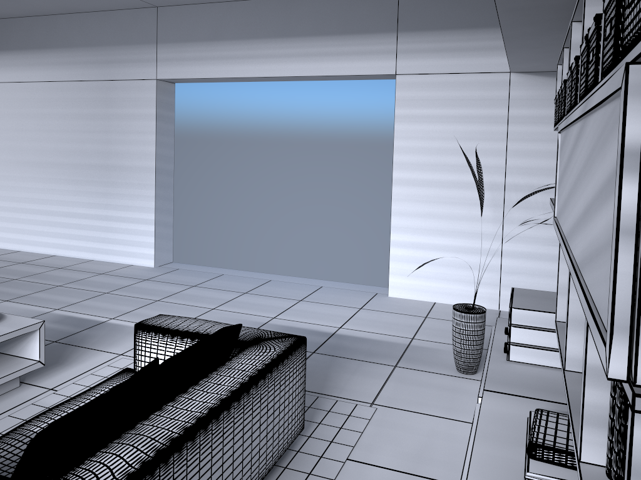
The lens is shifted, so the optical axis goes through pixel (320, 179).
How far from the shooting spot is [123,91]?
6602 millimetres

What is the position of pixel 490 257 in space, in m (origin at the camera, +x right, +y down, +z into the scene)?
(1.60, 0.74, 5.19)

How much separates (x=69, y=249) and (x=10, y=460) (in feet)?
17.7

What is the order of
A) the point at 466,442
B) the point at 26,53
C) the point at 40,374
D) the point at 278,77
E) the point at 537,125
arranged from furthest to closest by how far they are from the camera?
the point at 26,53
the point at 278,77
the point at 537,125
the point at 40,374
the point at 466,442

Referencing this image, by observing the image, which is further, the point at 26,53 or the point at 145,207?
the point at 26,53

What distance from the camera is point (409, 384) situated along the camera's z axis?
138 inches

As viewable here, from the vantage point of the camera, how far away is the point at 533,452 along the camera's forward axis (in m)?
1.67

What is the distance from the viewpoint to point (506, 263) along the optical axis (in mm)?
5147

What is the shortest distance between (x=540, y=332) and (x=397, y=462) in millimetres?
924

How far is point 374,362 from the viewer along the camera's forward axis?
12.6ft

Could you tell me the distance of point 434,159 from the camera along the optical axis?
5.34 m

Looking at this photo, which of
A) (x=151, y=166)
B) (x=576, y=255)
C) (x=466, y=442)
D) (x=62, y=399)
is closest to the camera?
(x=576, y=255)

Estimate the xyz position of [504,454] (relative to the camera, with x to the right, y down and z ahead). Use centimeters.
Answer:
(63, 95, 189)

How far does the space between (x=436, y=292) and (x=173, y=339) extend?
128 inches

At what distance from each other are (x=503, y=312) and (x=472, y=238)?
73 cm

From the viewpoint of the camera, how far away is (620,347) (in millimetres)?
695

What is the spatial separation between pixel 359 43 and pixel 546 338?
144 inches

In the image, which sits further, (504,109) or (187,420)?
(504,109)

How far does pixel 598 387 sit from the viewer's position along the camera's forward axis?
1208mm

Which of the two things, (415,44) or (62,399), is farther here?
(415,44)

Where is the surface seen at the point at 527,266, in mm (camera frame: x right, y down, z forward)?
(1906, 810, 5082)

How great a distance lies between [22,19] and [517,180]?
635 centimetres

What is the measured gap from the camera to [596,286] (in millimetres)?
930
